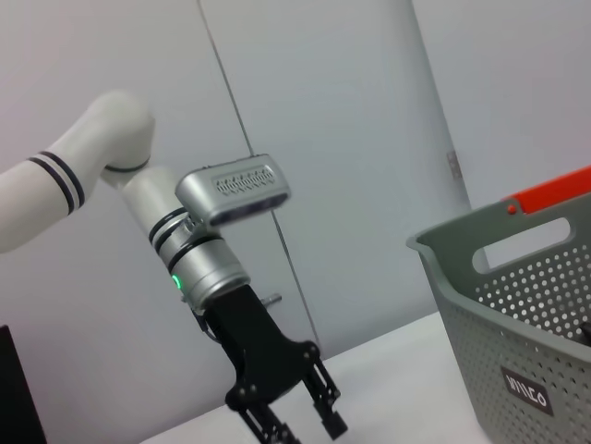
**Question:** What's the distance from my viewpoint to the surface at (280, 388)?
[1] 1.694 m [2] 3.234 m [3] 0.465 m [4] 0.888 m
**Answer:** [3]

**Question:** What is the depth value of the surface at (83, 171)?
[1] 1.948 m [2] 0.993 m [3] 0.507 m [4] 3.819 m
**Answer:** [3]

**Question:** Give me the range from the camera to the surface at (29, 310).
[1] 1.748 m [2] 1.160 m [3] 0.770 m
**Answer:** [3]

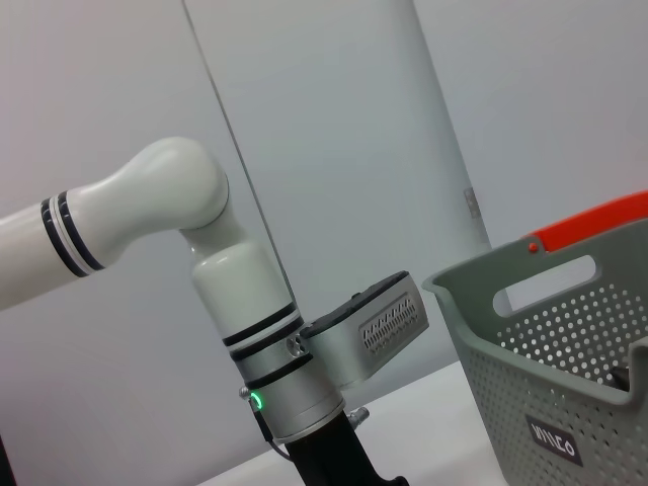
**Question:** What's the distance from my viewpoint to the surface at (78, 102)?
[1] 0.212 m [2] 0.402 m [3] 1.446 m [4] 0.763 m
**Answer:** [4]

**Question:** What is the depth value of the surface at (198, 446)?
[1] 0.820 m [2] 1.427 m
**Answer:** [1]

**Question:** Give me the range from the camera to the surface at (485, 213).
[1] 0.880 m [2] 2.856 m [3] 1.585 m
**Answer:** [1]

